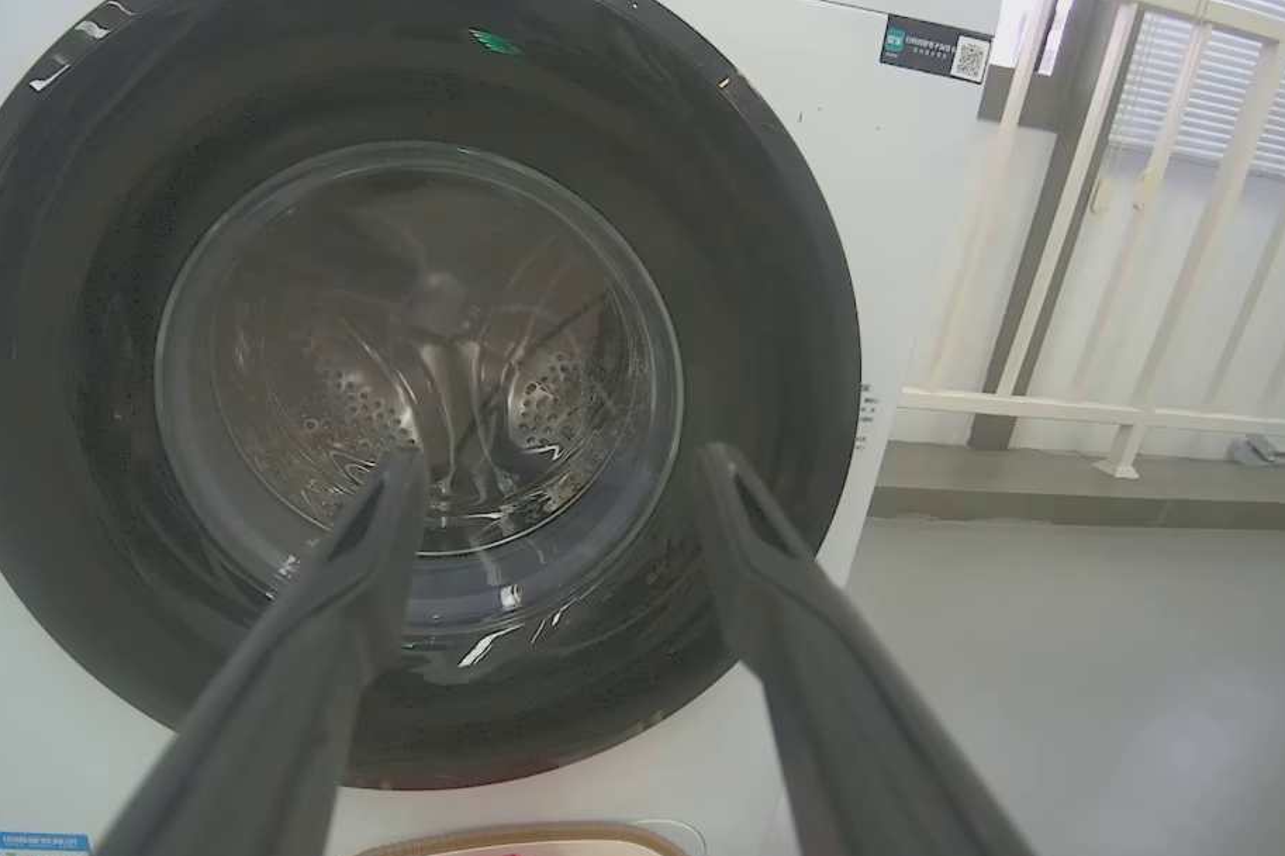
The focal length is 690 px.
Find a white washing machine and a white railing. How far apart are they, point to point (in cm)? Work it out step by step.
White washing machine: pixel (355, 161), depth ~ 35.3 cm
White railing: pixel (1137, 414), depth ~ 148.2 cm
Difference in the image plane ~ 140.2 cm
Depth difference = 148.2 - 35.3 = 112.9 cm
Distance = sqrt(difference in the image plane**2 + depth difference**2) = sqrt(140.2**2 + 112.9**2) = 180.0 cm
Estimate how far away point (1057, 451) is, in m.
1.610
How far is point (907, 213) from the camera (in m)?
0.398
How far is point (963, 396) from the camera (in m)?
1.477
